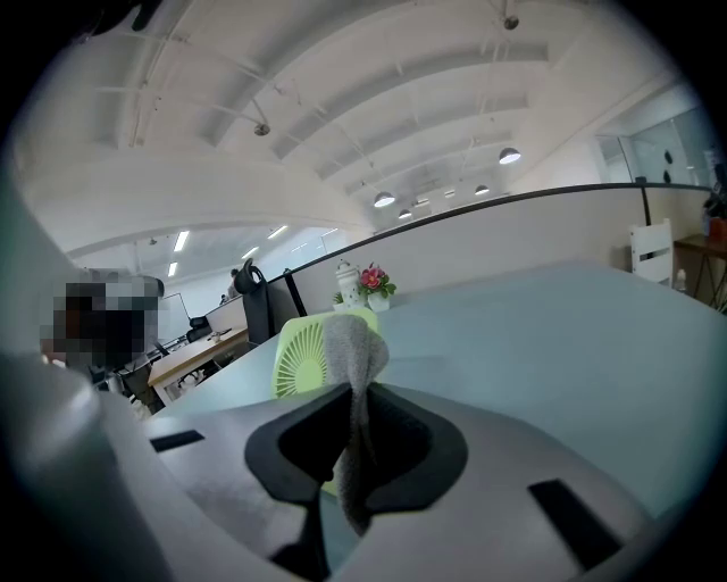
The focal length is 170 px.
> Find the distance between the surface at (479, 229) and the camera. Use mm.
491 millimetres.
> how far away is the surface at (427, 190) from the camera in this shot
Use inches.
189.4 inches.
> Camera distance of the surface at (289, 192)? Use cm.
306.4 centimetres.
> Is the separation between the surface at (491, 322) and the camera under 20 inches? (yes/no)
Yes.
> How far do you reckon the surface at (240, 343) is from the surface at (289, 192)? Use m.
3.268 metres.
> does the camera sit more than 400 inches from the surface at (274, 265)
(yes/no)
No.
